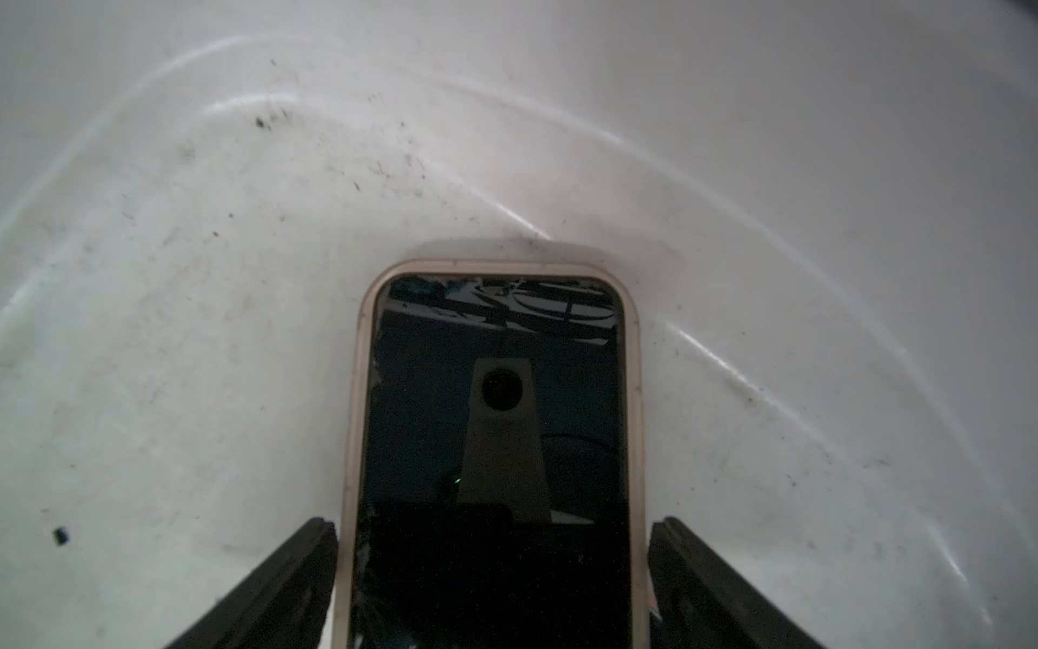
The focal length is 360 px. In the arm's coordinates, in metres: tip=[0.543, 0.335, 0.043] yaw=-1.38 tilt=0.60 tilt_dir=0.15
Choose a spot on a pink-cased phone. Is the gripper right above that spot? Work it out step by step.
Pink-cased phone: pixel (493, 421)
Spot straight below the gripper: (510, 533)
Gap right in the image ≈ -0.005 m
Gap up in the image ≈ 0.026 m
Image right, in the arm's axes = (cos(yaw), sin(yaw)) = (cos(-1.38), sin(-1.38)) = (0.190, -0.982)
Image up, in the arm's axes = (-sin(yaw), cos(yaw)) = (0.982, 0.190)
Move = gap right × image right + gap up × image up = -0.005 × (0.190, -0.982) + 0.026 × (0.982, 0.190) = (0.025, 0.010) m
Target = tip + move = (0.543, 0.335) + (0.025, 0.010) = (0.568, 0.345) m
Length of the move = √(0.025² + 0.010²) = 0.027 m
Lined up (within 0.02 m)? 0.027 ≥ 0.02, so no
